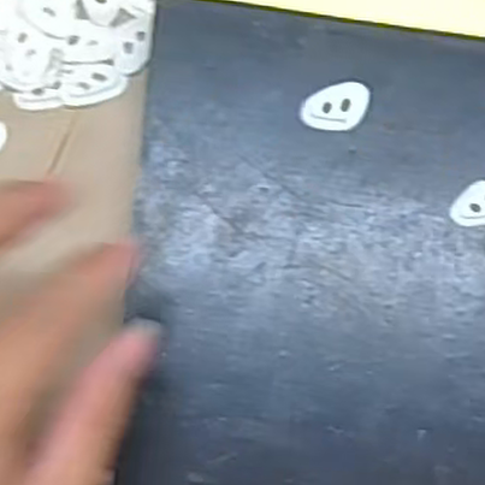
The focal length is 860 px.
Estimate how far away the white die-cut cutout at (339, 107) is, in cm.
32.4
